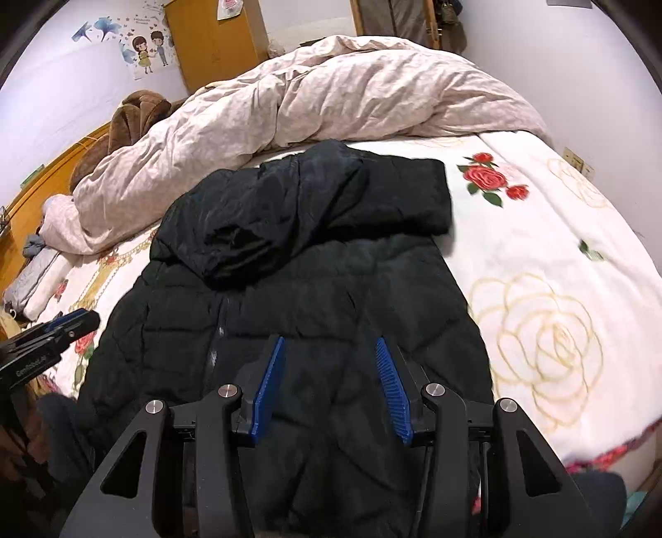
Checking: how far is point column 355, row 242 from my camera right now in centimeters? Digits only. -> 29.5
how far is the black hooded puffer jacket near column 314, row 286 from point column 345, row 192 in real life
Report lengths in centimeters. Digits only. -> 12.5
Depth check: is point column 132, row 390 in front of point column 503, row 175 from the camera's point of view? Yes or no? -> Yes
the depth at the black hooded puffer jacket near column 314, row 286 in centimeters? Digits only. -> 26.3
